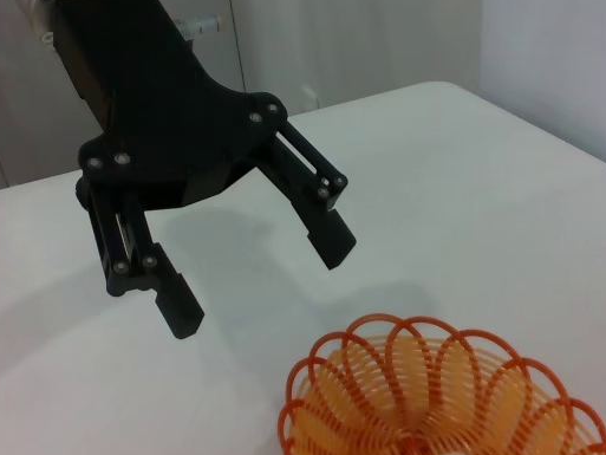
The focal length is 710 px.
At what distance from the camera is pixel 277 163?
0.969 ft

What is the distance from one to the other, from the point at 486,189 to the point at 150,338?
30.3 cm

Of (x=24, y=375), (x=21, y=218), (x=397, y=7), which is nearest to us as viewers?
(x=24, y=375)

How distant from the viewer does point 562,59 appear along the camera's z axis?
66.9 cm

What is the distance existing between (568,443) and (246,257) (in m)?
0.28

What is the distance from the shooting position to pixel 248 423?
0.40 metres

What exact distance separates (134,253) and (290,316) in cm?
23.8

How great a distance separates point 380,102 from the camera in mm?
772

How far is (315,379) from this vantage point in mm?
357

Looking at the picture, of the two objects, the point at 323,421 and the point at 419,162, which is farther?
the point at 419,162

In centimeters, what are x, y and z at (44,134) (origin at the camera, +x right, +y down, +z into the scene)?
(-68.6, -24.8, 190.3)

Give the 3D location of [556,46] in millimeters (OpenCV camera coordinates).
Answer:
(236, -168, 672)

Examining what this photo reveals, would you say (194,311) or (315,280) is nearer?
(194,311)

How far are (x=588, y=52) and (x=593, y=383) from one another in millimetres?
342

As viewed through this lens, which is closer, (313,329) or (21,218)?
(313,329)

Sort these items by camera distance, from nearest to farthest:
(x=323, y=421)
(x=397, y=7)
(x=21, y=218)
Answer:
1. (x=323, y=421)
2. (x=21, y=218)
3. (x=397, y=7)

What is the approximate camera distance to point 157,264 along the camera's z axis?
0.822 ft

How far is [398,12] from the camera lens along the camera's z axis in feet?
3.32

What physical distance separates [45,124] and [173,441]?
5.448 feet

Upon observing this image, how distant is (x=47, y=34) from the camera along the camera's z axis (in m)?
0.30

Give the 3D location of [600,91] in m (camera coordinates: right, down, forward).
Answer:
(0.260, -0.119, 0.632)

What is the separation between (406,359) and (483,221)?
0.709 ft

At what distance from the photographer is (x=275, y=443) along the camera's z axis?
38.8cm
